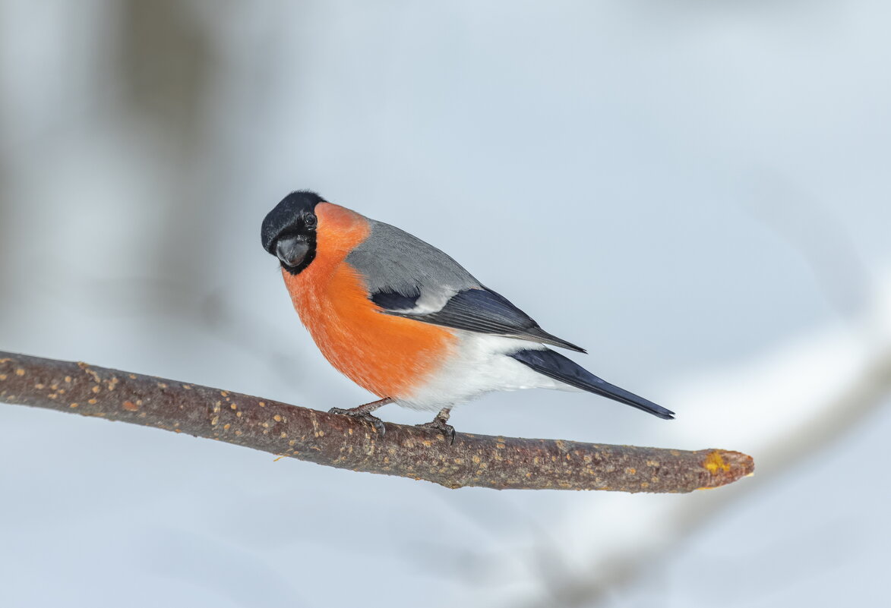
Pick the nearer of pixel 457,385 and pixel 33,394. -> Pixel 33,394
depth of the bird at 411,319 -> ~0.410 m
Tell me if pixel 368,341 is beyond 0.2 m from the camera. Write 1 for yes and 0 for no. -> 1
